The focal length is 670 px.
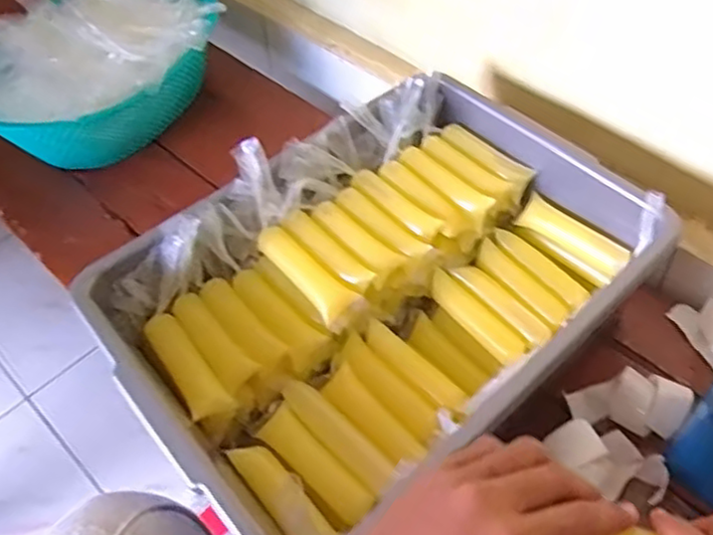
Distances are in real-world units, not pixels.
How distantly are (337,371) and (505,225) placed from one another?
20.5 centimetres

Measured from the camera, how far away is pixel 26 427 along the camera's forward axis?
98.8cm

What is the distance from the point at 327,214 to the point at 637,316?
298 millimetres

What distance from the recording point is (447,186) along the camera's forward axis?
0.656m

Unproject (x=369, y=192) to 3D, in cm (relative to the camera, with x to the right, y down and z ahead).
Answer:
(1.4, -7.0, 63.1)

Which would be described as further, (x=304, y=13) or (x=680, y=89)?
(x=304, y=13)

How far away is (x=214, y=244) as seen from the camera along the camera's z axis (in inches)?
23.09

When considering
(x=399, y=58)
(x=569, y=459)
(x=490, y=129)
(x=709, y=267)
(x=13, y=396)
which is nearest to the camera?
(x=569, y=459)

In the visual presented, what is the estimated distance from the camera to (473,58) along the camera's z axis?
77.1cm

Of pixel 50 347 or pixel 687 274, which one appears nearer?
pixel 687 274

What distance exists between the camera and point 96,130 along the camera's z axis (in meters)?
0.753

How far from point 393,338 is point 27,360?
0.677 metres

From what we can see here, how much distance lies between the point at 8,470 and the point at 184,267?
1.759ft

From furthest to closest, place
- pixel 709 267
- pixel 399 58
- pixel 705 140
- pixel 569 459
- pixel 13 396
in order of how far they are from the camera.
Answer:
1. pixel 13 396
2. pixel 399 58
3. pixel 705 140
4. pixel 709 267
5. pixel 569 459

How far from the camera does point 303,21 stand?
2.910 feet

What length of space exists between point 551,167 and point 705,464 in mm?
276

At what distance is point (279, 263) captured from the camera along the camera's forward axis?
0.612 meters

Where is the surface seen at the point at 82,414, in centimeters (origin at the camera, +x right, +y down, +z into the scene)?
(-35.6, 19.2, 97.6)

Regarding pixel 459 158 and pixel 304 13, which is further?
pixel 304 13

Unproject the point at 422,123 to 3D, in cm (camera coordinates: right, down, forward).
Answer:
(6.5, -14.1, 65.3)

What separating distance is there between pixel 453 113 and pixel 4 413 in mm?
742

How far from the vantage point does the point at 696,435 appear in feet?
1.510

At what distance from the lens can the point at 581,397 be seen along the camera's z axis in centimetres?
55.7
